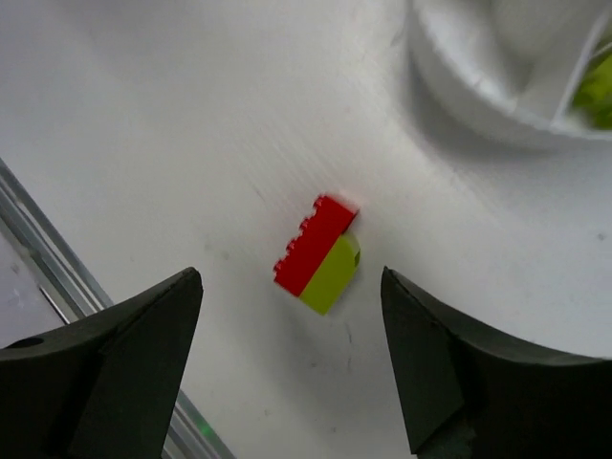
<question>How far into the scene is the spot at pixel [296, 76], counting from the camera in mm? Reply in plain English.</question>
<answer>In this image, the depth of the spot at pixel [296, 76] is roughly 243 millimetres.</answer>
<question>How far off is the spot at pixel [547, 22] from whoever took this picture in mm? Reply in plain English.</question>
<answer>From where the picture was taken, the spot at pixel [547, 22] is about 143 millimetres away.</answer>
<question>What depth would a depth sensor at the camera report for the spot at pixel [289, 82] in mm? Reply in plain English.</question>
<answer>The spot at pixel [289, 82] is at a depth of 245 millimetres.</answer>
